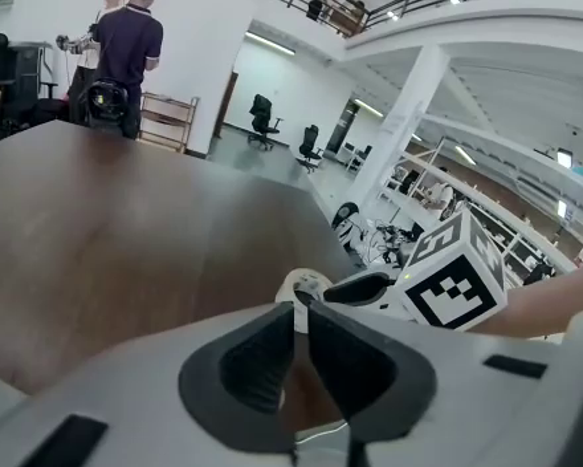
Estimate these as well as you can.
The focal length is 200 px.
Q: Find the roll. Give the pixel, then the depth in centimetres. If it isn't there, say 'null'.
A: x=301, y=284, 40 centimetres
